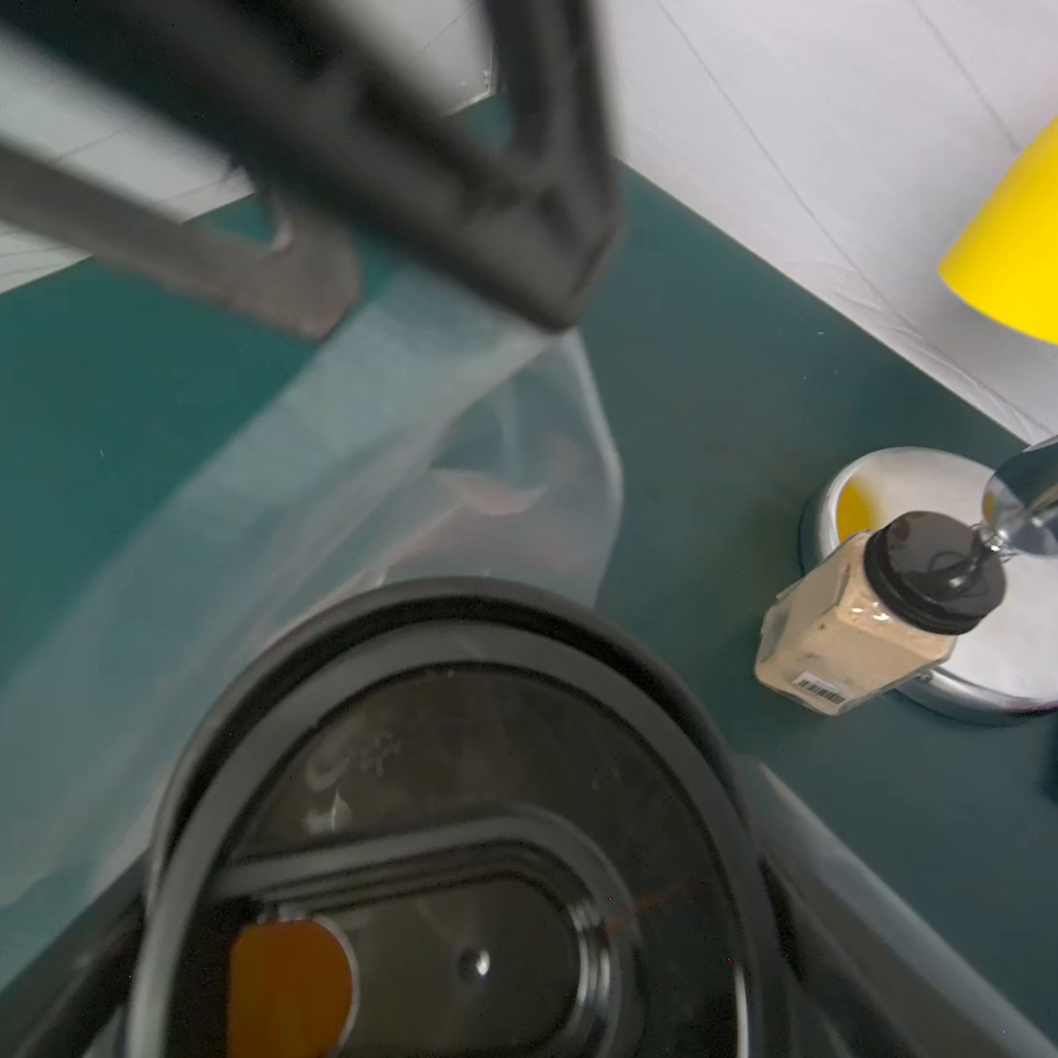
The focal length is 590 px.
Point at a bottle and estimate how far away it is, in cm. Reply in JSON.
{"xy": [873, 619], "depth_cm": 23.9}
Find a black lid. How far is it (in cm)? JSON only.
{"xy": [932, 567], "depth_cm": 22.3}
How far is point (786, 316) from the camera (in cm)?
45.2
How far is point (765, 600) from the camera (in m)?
0.332
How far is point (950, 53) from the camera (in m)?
0.342
